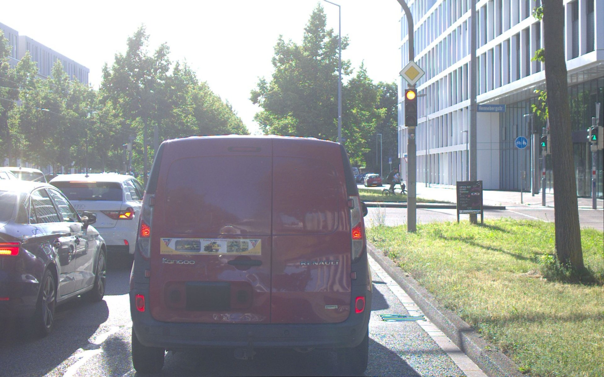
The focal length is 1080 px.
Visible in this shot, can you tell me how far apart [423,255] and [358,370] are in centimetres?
938

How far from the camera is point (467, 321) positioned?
1035 centimetres

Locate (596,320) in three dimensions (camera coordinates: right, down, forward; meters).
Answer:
(2.73, 1.25, 9.92)

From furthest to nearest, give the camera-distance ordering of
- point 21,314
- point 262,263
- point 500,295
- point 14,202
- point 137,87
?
point 137,87 > point 500,295 > point 14,202 > point 21,314 > point 262,263

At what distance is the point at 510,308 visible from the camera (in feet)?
35.4

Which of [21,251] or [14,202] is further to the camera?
[14,202]

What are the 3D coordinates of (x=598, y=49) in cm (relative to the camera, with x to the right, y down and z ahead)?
(1435, -645, 5179)

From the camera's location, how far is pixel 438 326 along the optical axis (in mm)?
11084

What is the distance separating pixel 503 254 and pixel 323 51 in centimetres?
5064

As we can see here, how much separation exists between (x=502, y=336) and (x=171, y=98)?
60893mm

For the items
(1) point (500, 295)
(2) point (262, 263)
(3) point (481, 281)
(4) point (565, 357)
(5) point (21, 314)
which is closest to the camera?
(2) point (262, 263)

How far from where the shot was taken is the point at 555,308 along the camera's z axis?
10.8 meters

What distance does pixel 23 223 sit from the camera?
31.2ft

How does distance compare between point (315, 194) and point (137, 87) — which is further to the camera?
point (137, 87)

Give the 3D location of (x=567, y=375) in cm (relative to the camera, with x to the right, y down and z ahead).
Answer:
(181, 128, 727)

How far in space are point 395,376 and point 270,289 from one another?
141 centimetres

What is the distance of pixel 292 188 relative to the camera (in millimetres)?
7527

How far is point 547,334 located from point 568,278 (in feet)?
14.5

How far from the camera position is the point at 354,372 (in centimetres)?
786

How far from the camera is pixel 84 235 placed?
430 inches

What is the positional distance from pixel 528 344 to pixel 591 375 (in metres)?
1.37

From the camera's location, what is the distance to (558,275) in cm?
1356

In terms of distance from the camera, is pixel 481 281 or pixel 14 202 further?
pixel 481 281
